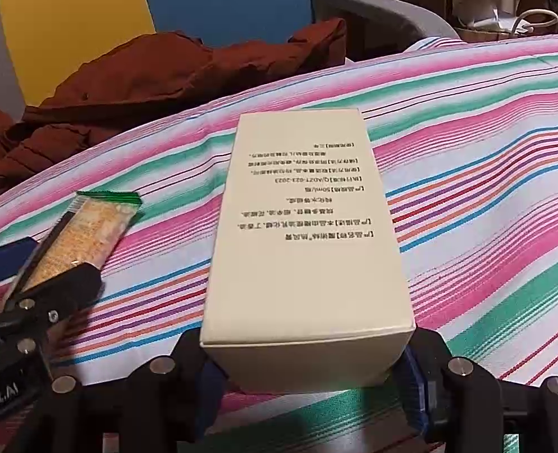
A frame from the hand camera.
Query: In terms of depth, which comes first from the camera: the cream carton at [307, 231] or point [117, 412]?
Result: point [117, 412]
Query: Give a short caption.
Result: A gripper holds a printed cream box over a striped cloth.
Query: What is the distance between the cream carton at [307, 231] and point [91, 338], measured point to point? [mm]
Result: 120
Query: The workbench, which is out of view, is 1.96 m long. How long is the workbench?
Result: 1.96 m
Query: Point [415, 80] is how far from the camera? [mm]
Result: 239
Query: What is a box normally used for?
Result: It is used to hold and protect a product.
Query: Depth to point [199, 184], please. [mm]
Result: 201
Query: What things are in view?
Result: Cream box, striped cloth, small packet, brown fabric, gripper
